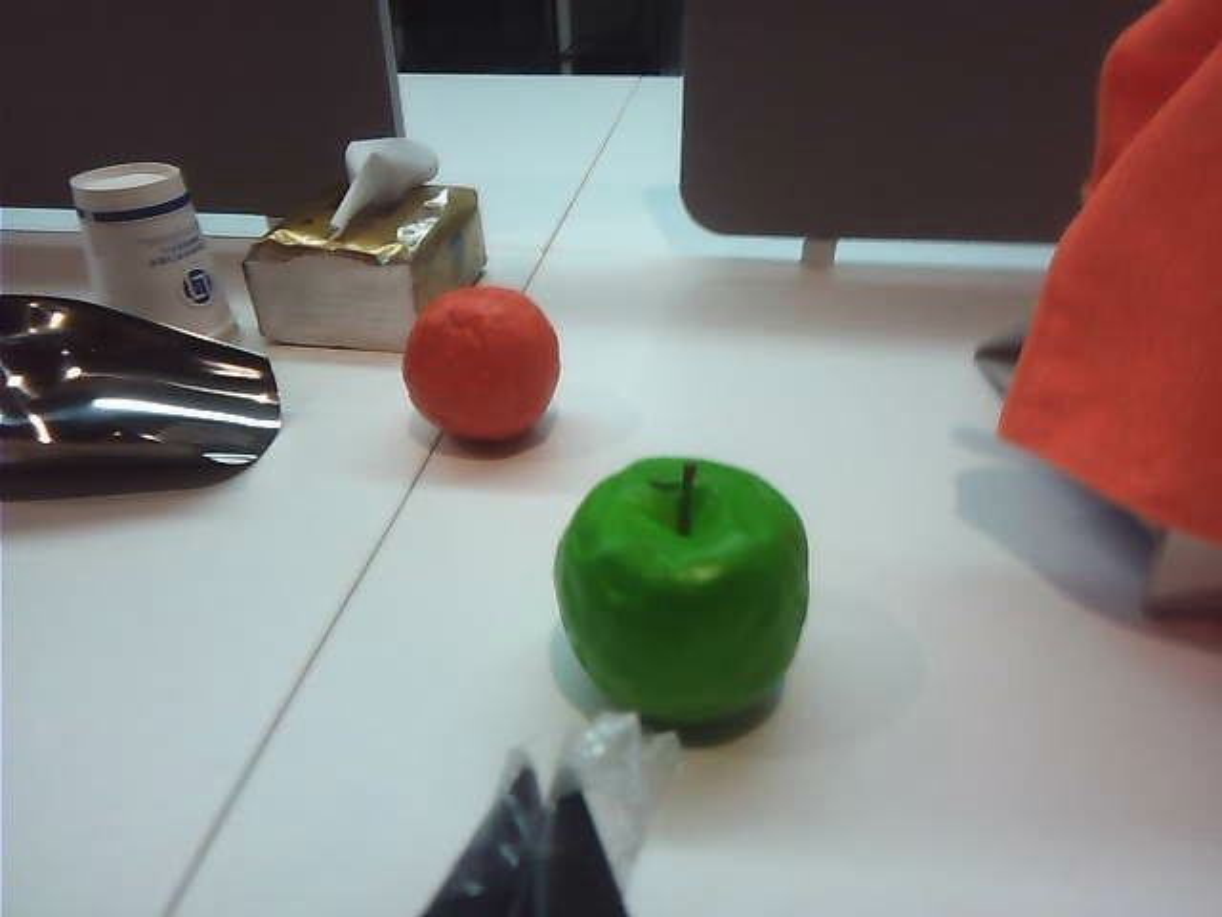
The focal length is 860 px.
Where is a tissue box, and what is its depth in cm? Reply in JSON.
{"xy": [361, 270], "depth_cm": 48.2}
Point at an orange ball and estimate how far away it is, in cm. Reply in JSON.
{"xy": [482, 362], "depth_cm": 38.1}
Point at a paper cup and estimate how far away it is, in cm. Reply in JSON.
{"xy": [153, 245], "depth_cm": 46.2}
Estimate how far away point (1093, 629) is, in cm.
31.7
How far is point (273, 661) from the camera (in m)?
0.30
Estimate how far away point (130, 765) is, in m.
0.27
